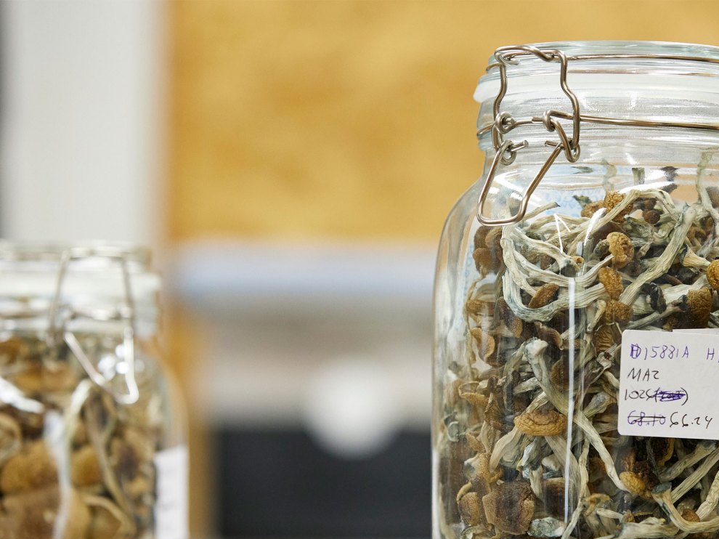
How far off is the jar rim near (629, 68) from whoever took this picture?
Approx. 59.2 centimetres
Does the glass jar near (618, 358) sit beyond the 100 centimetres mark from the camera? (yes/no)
No
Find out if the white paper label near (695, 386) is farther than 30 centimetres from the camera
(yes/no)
Yes
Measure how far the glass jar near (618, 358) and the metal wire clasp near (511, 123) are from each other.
Approx. 9.6 centimetres
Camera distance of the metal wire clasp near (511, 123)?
Approx. 60.3 centimetres
